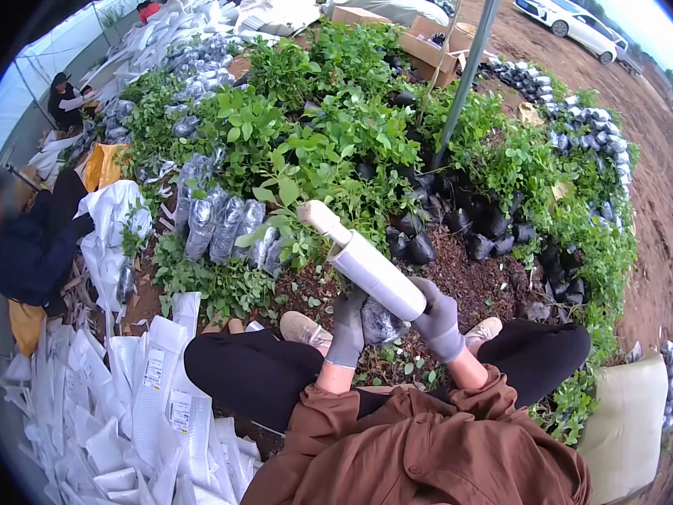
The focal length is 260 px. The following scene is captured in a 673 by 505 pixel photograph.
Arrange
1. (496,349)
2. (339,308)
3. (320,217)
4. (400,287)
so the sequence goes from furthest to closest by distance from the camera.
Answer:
(496,349) → (339,308) → (400,287) → (320,217)

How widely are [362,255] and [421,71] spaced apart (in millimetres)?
1624

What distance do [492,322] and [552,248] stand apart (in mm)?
505

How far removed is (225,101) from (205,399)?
2.529 feet

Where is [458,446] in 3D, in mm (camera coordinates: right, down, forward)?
(121, 199, 186)

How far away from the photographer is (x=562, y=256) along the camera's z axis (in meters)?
0.797

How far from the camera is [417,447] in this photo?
0.717 feet

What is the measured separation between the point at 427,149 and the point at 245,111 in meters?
0.639

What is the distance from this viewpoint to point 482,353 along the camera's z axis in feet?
2.009

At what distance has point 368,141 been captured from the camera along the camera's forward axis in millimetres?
737

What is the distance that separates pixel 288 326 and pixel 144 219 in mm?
754

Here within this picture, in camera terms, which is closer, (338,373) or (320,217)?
(320,217)

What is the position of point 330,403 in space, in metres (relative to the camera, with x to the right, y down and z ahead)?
(-0.012, 0.233, 0.352)

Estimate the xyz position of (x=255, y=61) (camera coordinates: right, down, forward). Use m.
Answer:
(-0.306, -0.691, 0.714)

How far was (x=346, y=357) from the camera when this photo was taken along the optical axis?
39.3 centimetres

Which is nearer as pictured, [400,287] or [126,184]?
[400,287]

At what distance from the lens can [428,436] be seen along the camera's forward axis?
0.755 feet

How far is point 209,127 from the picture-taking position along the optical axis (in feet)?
2.937

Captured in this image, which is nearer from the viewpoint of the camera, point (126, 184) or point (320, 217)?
point (320, 217)

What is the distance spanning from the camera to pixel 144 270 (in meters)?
0.817

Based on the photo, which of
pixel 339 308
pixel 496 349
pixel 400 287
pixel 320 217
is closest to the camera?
pixel 320 217

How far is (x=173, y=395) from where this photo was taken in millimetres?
536

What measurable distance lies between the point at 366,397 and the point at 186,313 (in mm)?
589
